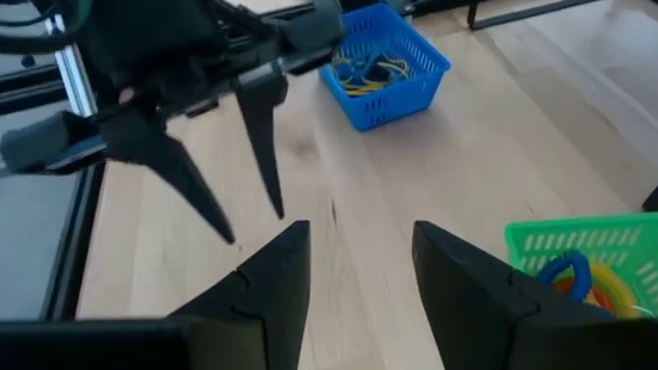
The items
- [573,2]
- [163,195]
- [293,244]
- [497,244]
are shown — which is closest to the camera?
[293,244]

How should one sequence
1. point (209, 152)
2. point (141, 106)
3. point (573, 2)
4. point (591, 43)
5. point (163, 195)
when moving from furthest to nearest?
point (573, 2)
point (591, 43)
point (209, 152)
point (163, 195)
point (141, 106)

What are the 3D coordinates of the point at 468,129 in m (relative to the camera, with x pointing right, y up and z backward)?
(0.144, 0.058, -0.400)

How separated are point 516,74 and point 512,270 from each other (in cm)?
43.2

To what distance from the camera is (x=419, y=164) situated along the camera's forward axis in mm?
380

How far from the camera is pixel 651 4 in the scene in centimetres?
49.2

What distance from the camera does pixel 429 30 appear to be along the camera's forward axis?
0.517 metres

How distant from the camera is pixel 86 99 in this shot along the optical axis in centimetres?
45.4

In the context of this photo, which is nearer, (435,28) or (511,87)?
(511,87)

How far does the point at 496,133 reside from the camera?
0.393m

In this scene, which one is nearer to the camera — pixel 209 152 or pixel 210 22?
pixel 210 22

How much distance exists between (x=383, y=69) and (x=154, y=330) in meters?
0.435

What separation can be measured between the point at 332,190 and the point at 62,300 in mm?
253

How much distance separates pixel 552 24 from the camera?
49.2 centimetres

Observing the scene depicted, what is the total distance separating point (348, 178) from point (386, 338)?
0.153 meters

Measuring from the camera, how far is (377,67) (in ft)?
1.443

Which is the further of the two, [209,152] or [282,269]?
[209,152]

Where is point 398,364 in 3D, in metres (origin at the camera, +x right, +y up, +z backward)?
(0.048, -0.125, -0.274)

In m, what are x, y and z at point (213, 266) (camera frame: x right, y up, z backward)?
(-0.100, -0.071, -0.339)

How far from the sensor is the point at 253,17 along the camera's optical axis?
49.9 cm

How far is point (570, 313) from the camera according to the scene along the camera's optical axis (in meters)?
0.061

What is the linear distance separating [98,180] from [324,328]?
304 millimetres

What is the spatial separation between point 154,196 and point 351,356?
253 millimetres
